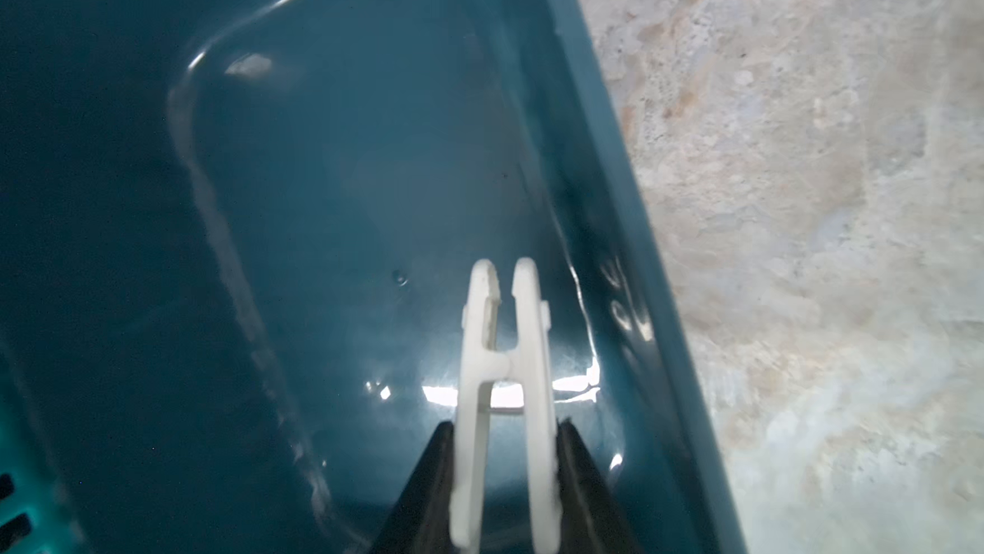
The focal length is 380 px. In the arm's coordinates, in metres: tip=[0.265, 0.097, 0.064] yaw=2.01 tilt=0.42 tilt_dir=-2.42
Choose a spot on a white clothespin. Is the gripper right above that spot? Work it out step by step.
White clothespin: at (464, 510)
Where the gripper would land: (532, 361)
Gap right in the picture ≈ -0.008 m
Gap up in the picture ≈ -0.002 m
Picture right, in the arm's axes = (cos(yaw), sin(yaw)) = (cos(2.01), sin(2.01)) = (-0.425, 0.905)
Picture up, in the arm's axes = (-sin(yaw), cos(yaw)) = (-0.905, -0.425)
Move = gap right * picture right + gap up * picture up = -0.008 * (-0.425, 0.905) + (-0.002) * (-0.905, -0.425) = (0.005, -0.006) m
Goal = tip + move = (0.265, 0.097) + (0.005, -0.006) = (0.270, 0.091) m
Distance to move = sqrt(0.005^2 + (-0.006)^2) = 0.008 m
Lined up (within 0.02 m)? 0.008 < 0.02, so yes
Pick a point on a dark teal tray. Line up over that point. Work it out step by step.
Dark teal tray: at (308, 110)
Where the gripper would land: (532, 361)
Gap right in the picture ≈ -0.084 m
Gap up in the picture ≈ 0.088 m
Picture right, in the arm's axes = (cos(yaw), sin(yaw)) = (cos(2.01), sin(2.01)) = (-0.425, 0.905)
Picture up, in the arm's axes = (-sin(yaw), cos(yaw)) = (-0.905, -0.425)
Move = gap right * picture right + gap up * picture up = -0.084 * (-0.425, 0.905) + 0.088 * (-0.905, -0.425) = (-0.044, -0.113) m
Goal = tip + move = (0.265, 0.097) + (-0.044, -0.113) = (0.221, -0.016) m
Distance to move = sqrt((-0.044)^2 + (-0.113)^2) = 0.121 m
Lined up before moving (within 0.02 m)? 0.121 >= 0.02, so no
